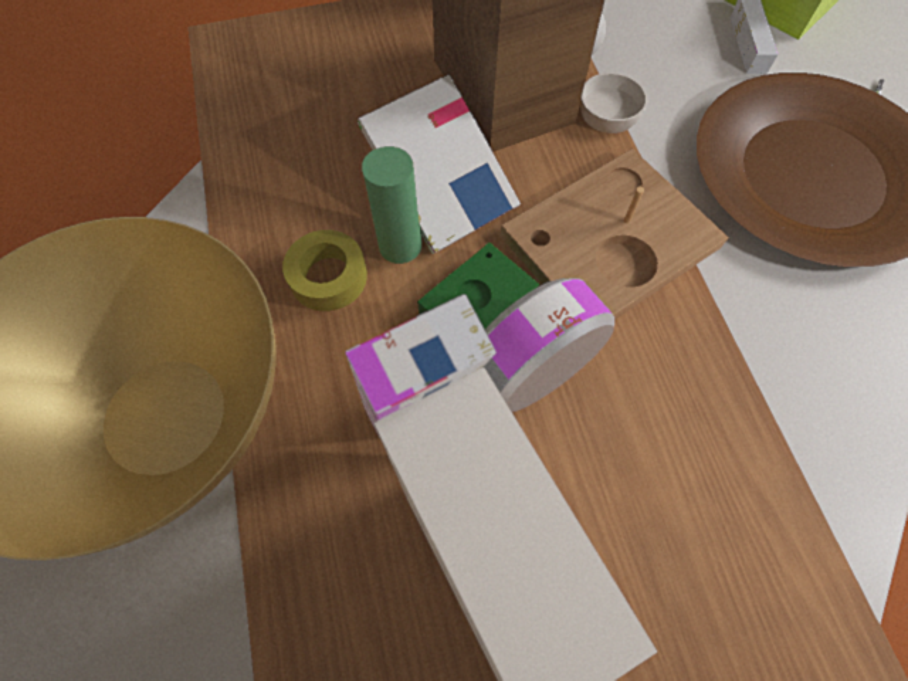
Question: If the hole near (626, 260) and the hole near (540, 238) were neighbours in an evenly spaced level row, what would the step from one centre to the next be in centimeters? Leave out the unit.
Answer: 6

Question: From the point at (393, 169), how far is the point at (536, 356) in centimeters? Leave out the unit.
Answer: 14

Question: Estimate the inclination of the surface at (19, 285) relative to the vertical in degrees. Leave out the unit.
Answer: 21

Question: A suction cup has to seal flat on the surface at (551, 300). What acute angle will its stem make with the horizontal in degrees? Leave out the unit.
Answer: 83

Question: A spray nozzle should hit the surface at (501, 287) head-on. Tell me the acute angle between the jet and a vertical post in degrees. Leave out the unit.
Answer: 0

